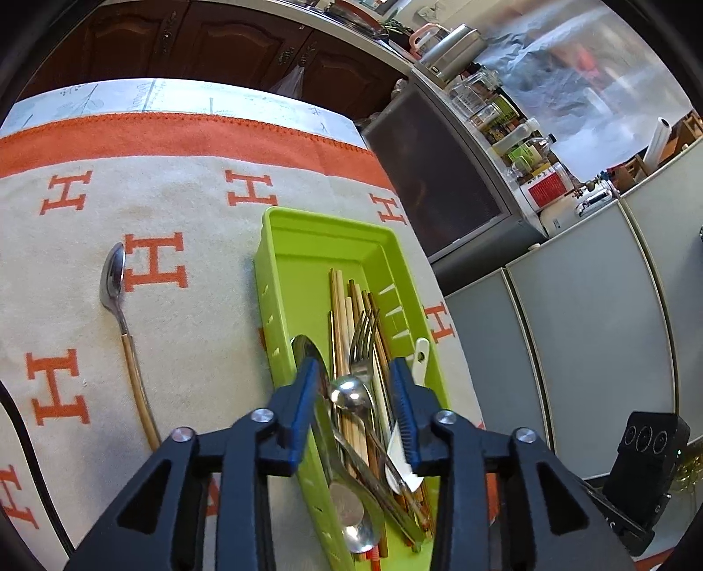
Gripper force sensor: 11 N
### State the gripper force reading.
The gripper force reading is 11 N.

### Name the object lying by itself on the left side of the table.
It is a spoon with a metal bowl and a tan handle.

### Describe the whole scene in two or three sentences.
A black gripper is held over a table covered by a pale cloth with orange H shapes and an orange border. On the cloth are a green tray of chopsticks, spoons and other utensils, and a separate spoon lying to the left. Behind the table is a kitchen with dark wooden cabinets and a cluttered counter.

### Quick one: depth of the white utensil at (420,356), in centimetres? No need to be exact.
20 cm

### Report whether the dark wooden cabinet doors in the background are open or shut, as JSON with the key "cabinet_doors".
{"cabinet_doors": "shut"}

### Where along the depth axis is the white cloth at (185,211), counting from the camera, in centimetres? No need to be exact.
17 cm

